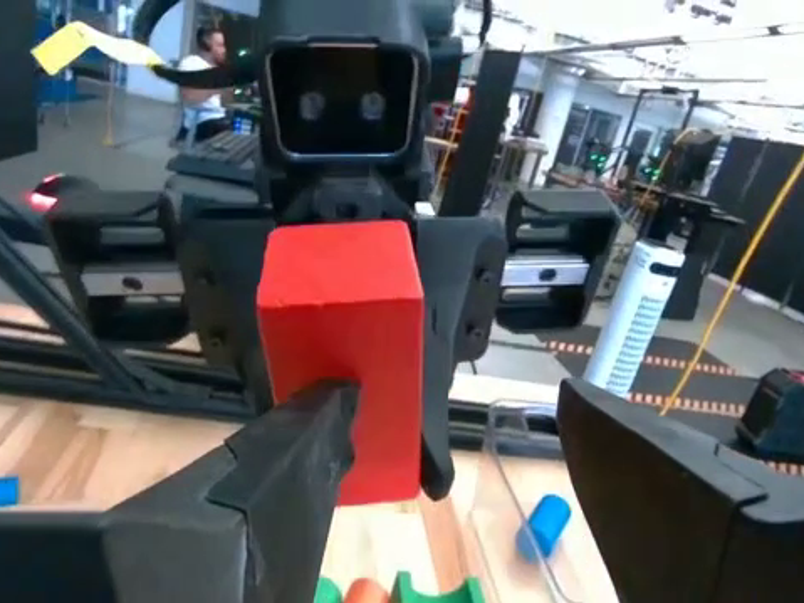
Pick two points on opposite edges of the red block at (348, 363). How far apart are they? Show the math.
True size ≈ 2.9 cm
Edge pixels: (269, 368), (422, 359)
Size in the image = √((422 − 269)² + (368 − 359)²) = 153 px
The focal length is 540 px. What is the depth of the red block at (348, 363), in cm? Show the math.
Distance from the camera = focal length × true size ÷ size in the image = 540 × 2.9 ÷ 153 = 10.2 cm
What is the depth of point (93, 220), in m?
0.16
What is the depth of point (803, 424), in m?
2.54
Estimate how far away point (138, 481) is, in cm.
44.3
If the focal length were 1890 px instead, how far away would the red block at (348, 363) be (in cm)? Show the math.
Distance from the camera = focal length × true size ÷ size in the image = 1890 × 2.9 ÷ 153 = 35.8 cm
